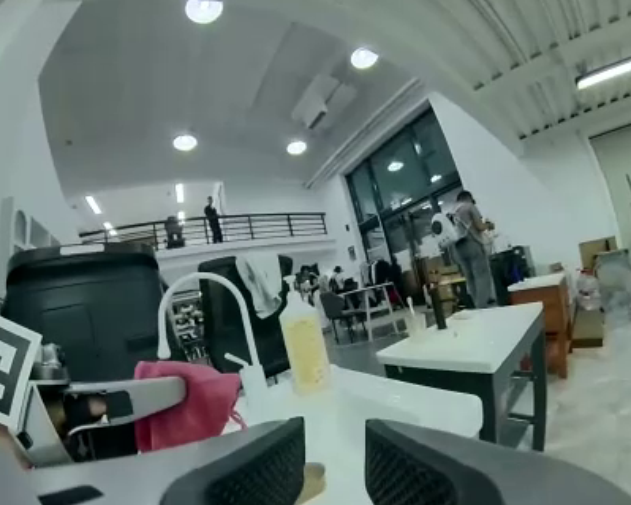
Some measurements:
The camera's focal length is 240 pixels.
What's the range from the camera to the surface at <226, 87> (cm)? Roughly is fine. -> 431 cm
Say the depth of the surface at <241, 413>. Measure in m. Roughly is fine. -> 0.48 m
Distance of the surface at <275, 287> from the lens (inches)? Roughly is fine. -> 41 in
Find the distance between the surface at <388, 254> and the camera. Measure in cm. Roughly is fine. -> 635 cm
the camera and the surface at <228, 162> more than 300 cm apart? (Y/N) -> Y
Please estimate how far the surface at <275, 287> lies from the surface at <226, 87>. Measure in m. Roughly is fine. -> 4.99 m
